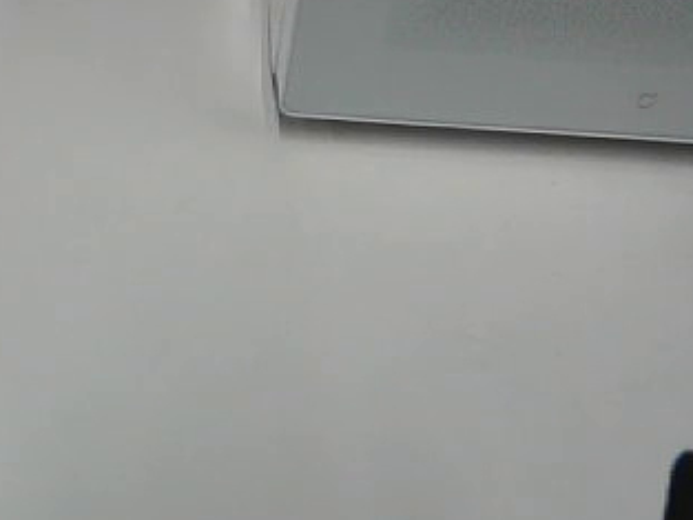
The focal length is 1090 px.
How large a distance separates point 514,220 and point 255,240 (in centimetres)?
11.7

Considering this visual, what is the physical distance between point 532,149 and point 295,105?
0.12m

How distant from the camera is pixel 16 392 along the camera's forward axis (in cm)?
40.4

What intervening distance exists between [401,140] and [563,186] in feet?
0.25

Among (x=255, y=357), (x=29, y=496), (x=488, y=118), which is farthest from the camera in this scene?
(x=488, y=118)

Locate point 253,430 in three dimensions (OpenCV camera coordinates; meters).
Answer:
(-0.035, 0.064, 0.409)

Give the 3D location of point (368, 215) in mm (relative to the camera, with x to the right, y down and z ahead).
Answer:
(10, -20, 486)

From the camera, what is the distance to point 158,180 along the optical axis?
48.7cm

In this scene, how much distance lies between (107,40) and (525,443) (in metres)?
0.29

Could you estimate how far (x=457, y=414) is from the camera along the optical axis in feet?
1.39

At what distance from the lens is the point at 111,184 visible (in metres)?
0.48

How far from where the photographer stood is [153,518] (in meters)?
0.38

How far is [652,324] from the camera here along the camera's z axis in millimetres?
468

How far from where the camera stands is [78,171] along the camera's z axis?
0.48 m

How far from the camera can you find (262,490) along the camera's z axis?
392 millimetres

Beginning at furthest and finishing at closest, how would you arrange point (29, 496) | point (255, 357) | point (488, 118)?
1. point (488, 118)
2. point (255, 357)
3. point (29, 496)

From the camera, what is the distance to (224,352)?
1.409 feet

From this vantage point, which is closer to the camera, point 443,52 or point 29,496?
point 29,496

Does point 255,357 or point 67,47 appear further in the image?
point 67,47

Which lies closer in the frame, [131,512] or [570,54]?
[131,512]

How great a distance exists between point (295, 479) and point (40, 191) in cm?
17.8

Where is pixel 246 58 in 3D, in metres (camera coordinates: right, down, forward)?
(-0.051, -0.102, 0.552)

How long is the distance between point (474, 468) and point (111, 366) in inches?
5.60
